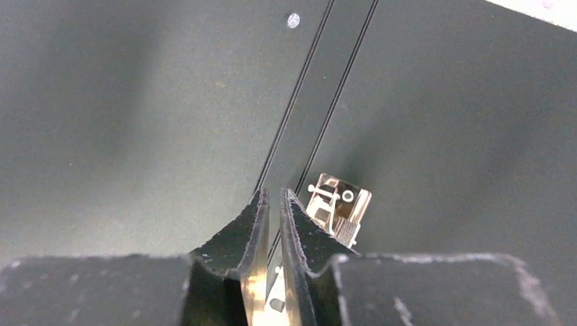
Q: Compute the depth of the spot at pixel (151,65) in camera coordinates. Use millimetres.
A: Maybe 178 millimetres.
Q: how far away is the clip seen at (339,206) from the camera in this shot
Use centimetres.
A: I'd say 17.9 centimetres.
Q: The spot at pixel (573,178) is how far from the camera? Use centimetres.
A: It's roughly 16.6 centimetres from the lens.
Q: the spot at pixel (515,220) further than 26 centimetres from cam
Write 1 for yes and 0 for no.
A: 0
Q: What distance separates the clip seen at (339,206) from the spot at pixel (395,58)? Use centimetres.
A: I'd say 7.9 centimetres.
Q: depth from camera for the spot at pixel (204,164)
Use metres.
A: Roughly 0.183 metres from the viewpoint.
